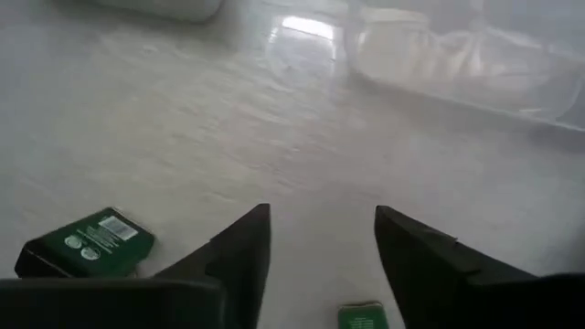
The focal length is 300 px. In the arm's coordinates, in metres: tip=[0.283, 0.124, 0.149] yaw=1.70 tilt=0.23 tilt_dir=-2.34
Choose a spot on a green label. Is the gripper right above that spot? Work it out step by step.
Green label: at (85, 241)
Where the gripper would land: (331, 155)
Gap right in the image ≈ -0.198 m
Gap up in the image ≈ -0.066 m
Image right, in the arm's axes = (cos(yaw), sin(yaw)) = (cos(1.70), sin(1.70)) = (-0.129, 0.992)
Image up, in the arm's axes = (-sin(yaw), cos(yaw)) = (-0.992, -0.129)
Move = gap right · image right + gap up · image up = -0.198 · (-0.129, 0.992) + (-0.066) · (-0.992, -0.129) = (0.091, -0.188) m
New position = tip + move = (0.283, 0.124) + (0.091, -0.188) = (0.374, -0.064) m
Length of the move = √(0.091² + (-0.188)²) = 0.209 m
Lined up (within 0.02 m)? 0.209 ≥ 0.02, so no
